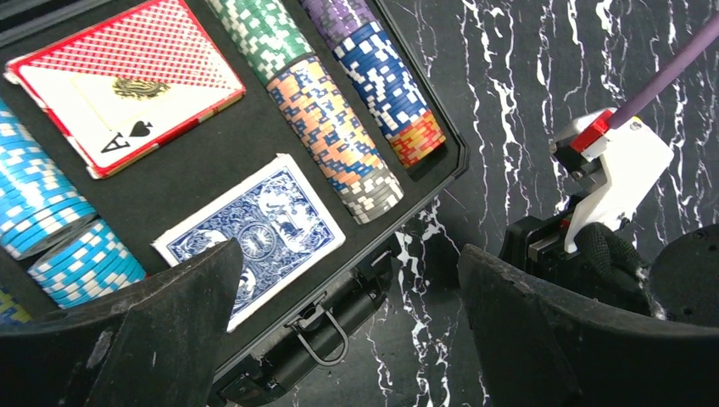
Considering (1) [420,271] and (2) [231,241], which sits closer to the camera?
(2) [231,241]

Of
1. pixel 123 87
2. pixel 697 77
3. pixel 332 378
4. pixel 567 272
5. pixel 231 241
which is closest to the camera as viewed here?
pixel 231 241

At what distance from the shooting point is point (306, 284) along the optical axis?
0.230 m

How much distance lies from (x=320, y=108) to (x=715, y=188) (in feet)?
1.895

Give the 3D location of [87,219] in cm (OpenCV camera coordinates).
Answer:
(-13.7, 0.6, 18.8)

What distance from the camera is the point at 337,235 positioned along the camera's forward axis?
23.2cm

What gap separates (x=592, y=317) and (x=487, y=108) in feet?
1.028

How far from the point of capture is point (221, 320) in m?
0.129

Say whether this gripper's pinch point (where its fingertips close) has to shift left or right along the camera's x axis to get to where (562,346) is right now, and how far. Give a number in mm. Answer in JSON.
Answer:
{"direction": "right", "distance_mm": 46}

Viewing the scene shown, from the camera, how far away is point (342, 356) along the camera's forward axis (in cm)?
26.6

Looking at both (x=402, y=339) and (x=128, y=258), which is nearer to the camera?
(x=128, y=258)

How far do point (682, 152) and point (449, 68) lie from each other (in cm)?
36.4

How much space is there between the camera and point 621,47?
426 mm

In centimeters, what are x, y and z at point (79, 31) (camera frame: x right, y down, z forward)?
(-14.1, -9.1, 18.7)

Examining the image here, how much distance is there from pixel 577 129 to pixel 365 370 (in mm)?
232

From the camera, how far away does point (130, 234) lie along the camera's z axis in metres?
0.195

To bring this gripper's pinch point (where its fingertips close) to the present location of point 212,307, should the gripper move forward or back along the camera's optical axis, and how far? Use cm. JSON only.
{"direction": "back", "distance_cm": 2.9}

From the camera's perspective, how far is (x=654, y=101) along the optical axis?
1.466 ft

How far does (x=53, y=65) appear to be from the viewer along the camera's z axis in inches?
7.01

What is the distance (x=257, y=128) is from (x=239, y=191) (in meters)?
0.040

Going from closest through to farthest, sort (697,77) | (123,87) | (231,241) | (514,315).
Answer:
1. (514,315)
2. (231,241)
3. (123,87)
4. (697,77)

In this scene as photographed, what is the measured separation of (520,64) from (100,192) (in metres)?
0.376

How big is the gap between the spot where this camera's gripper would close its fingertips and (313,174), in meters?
0.094

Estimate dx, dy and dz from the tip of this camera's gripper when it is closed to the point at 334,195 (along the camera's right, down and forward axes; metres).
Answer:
(-0.009, -0.025, 0.088)

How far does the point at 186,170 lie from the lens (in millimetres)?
205

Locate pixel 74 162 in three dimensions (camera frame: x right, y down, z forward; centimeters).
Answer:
(-14.3, -2.3, 18.6)
